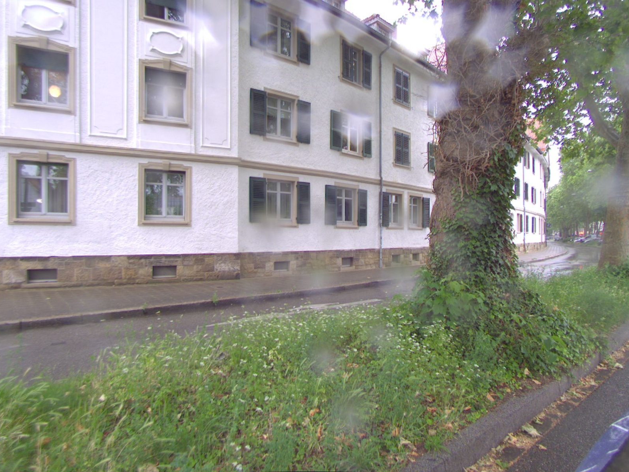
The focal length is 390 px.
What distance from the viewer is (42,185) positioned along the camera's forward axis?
10699 mm

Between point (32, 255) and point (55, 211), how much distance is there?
1421mm

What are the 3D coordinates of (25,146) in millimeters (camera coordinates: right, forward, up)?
(-7733, 10331, 2285)

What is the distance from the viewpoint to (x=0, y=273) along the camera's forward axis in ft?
33.1

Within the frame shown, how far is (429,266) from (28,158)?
1091 centimetres

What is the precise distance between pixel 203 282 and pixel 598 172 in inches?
1972

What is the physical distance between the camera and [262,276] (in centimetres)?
1349

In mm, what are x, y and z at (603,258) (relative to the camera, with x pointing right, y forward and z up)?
(7845, 10671, -588)

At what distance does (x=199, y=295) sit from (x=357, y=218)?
8.77 m

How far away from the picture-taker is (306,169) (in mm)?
14702

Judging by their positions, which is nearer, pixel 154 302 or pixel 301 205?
pixel 154 302

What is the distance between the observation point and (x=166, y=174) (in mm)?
12067

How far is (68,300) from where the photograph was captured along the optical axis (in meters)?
8.73

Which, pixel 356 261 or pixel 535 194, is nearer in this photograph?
pixel 356 261

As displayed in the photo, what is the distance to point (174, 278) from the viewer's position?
39.0ft

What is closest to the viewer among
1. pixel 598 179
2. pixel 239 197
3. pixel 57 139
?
pixel 57 139

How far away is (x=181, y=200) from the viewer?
1257cm

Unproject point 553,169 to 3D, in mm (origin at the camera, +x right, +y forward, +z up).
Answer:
(31825, 52215, 8552)

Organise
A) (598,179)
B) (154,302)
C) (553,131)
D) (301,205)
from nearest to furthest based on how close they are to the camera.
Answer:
(154,302) < (301,205) < (553,131) < (598,179)

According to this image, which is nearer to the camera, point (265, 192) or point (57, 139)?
point (57, 139)

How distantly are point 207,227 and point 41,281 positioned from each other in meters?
4.67

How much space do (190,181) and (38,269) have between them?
4725 millimetres

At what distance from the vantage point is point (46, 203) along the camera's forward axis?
1075 centimetres
